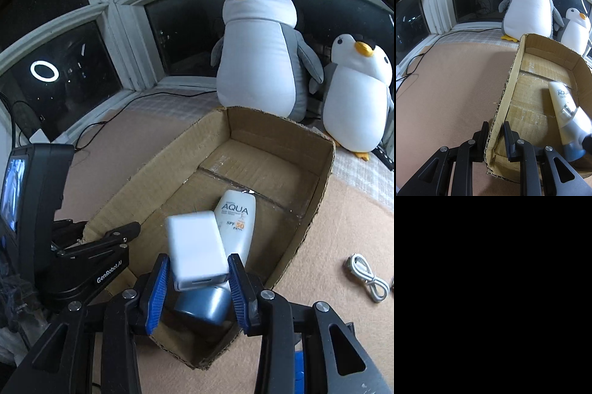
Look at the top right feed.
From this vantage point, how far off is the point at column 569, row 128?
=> 9.3 centimetres.
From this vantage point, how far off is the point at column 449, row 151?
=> 6.5 centimetres.
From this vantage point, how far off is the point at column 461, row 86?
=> 17.3 centimetres.
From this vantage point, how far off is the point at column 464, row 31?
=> 33.2 centimetres.
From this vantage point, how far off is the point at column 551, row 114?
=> 13.4 centimetres.
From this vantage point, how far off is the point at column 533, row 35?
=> 17.1 centimetres.
